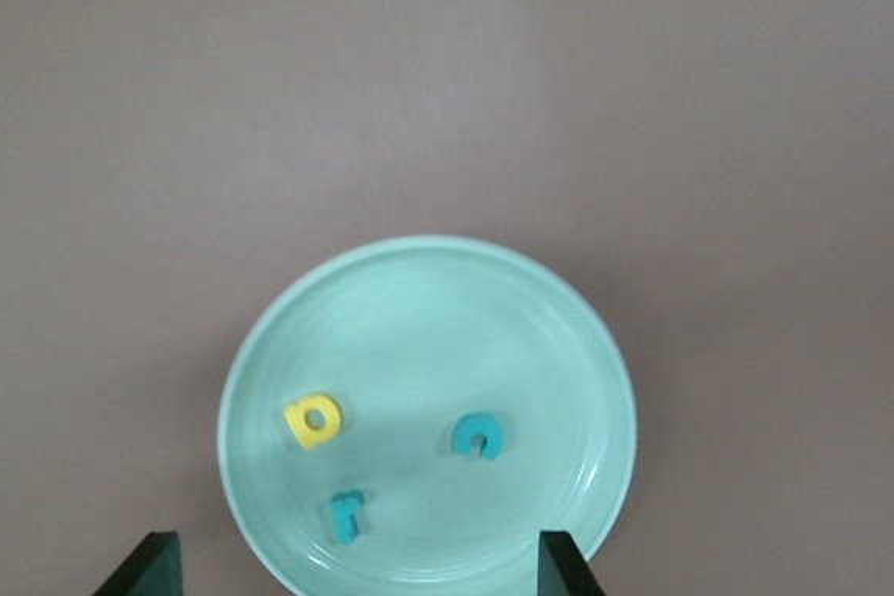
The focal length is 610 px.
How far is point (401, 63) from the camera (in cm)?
28.5
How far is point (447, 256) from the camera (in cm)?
28.1
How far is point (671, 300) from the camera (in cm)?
30.6
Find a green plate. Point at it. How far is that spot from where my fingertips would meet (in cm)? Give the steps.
Where the fingertips would meet: pixel (361, 544), depth ≈ 16.4 cm
Green plate: pixel (420, 331), depth ≈ 29.8 cm
Forward = object depth − fingertip depth = 29.8 − 16.4 = 13.4 cm
Right of the fingertips ≈ 2.1 cm
Down from the fingertips ≈ -5.4 cm
Distance = √(forward² + right² + down²) = √(13.4² + 2.1² + (-5.4)²) = 14.6 cm
